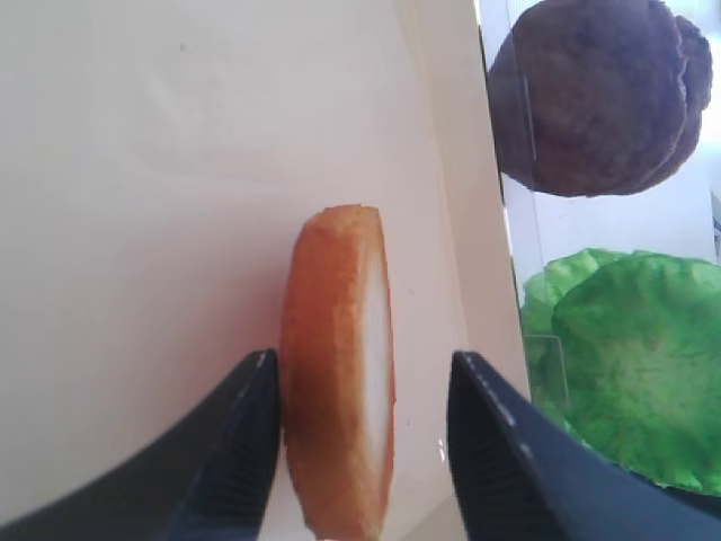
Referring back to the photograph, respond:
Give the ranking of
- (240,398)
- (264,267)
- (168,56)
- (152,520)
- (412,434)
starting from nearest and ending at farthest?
(152,520) → (240,398) → (168,56) → (264,267) → (412,434)

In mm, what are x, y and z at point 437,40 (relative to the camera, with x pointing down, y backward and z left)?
(-88, -237, -32)

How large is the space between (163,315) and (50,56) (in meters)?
0.074

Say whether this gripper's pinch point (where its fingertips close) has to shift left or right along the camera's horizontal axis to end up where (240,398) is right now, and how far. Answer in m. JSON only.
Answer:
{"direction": "left", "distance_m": 0.021}

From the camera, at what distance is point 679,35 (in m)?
0.207

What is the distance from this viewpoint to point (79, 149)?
0.475 feet

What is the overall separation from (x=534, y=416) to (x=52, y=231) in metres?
0.122

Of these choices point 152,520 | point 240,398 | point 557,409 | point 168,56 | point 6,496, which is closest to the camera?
point 152,520

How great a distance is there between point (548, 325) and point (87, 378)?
0.707 feet

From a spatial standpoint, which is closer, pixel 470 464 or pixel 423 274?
pixel 470 464

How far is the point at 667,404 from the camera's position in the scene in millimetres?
265

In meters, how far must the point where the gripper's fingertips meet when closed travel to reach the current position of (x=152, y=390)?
0.072

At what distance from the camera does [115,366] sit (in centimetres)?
15.1

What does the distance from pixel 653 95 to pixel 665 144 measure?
2.0cm

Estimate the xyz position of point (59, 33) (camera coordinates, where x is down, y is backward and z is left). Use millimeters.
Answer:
(-54, -142, 77)

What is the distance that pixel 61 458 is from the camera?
0.142 metres

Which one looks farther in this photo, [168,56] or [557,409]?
[557,409]

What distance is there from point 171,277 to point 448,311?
0.132 m

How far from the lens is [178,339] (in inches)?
6.42

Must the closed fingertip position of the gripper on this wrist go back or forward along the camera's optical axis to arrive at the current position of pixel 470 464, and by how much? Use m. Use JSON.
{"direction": "back", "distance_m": 0.020}

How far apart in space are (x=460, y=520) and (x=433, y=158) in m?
0.161

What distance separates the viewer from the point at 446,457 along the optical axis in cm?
24.8

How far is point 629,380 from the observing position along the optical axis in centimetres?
27.2

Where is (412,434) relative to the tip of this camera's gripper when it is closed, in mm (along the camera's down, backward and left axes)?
(52, -112, -20)

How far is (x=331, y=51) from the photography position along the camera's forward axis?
0.203 metres

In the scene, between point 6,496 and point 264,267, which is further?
point 264,267

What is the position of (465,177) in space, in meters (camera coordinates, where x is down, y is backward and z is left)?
(-0.030, -0.246, -0.046)
